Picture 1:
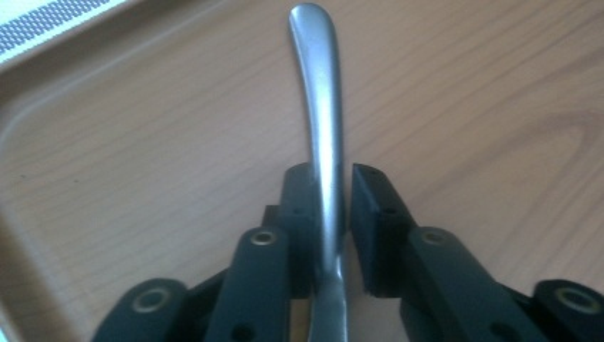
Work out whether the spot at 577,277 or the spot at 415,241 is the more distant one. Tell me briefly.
The spot at 577,277 is deeper.
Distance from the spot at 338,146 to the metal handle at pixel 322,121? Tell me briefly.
It comes to 11 mm.
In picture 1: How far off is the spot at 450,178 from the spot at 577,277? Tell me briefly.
The distance is about 61 mm.
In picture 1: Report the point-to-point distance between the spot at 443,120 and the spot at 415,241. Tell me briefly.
It's about 76 mm.
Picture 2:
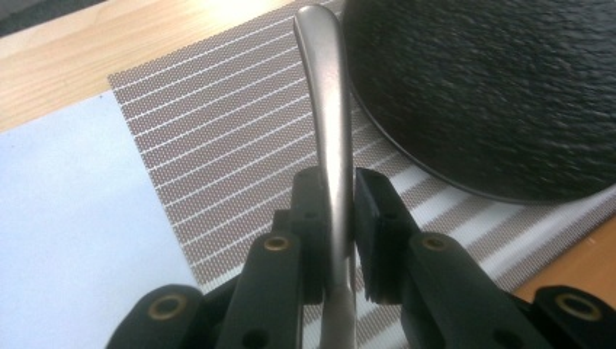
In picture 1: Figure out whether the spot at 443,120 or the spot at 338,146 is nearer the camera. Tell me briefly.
The spot at 338,146 is closer to the camera.
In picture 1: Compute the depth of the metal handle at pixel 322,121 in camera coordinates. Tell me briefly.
Around 104 mm.
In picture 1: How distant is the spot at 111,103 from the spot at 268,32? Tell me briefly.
About 66 mm.
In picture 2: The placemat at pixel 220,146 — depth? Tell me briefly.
About 195 mm.
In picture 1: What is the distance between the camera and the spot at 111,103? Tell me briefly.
114 mm.
